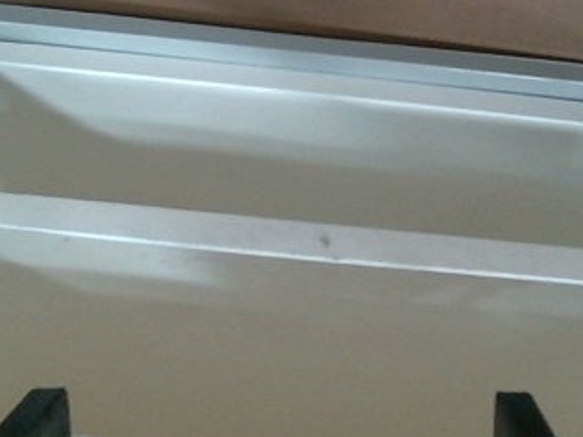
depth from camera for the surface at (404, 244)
20.0 cm
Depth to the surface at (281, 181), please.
27.9 cm
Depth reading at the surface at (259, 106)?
24.8 cm
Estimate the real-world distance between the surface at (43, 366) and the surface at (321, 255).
10.7 cm
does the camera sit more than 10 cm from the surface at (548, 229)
yep
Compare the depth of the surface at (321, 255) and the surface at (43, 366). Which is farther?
the surface at (43, 366)
